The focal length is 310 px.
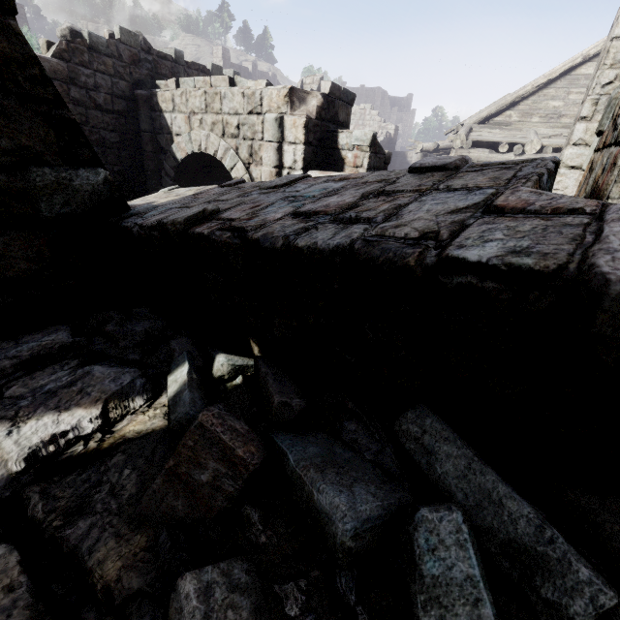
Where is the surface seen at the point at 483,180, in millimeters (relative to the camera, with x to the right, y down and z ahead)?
(830, -617, 1479)

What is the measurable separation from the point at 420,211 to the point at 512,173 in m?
0.58

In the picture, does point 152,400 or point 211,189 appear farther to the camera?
point 211,189

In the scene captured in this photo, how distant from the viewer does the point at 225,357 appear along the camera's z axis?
212cm

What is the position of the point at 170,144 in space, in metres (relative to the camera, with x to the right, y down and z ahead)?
(-3.82, -4.53, 8.51)

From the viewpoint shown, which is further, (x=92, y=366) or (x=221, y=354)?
(x=92, y=366)

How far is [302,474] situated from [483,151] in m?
12.6

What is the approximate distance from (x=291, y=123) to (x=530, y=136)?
887 cm

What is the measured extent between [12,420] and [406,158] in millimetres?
32588

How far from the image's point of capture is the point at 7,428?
69.4 inches

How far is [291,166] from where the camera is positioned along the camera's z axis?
267 inches

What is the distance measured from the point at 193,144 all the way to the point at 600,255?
29.8ft

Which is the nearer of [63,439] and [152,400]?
[63,439]

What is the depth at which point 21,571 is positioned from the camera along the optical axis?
1.20m

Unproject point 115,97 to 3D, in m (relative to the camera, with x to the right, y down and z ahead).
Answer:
(-5.06, -5.54, 8.08)

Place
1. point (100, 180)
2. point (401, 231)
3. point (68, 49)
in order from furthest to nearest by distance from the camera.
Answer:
1. point (68, 49)
2. point (100, 180)
3. point (401, 231)

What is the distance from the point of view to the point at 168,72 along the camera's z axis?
9039 millimetres

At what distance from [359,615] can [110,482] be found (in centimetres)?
128

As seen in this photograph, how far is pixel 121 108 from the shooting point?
8266 millimetres

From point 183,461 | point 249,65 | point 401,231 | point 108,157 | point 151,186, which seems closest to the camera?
point 401,231

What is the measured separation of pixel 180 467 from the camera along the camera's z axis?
1344mm

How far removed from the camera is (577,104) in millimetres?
10797

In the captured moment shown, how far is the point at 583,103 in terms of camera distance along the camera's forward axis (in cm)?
502
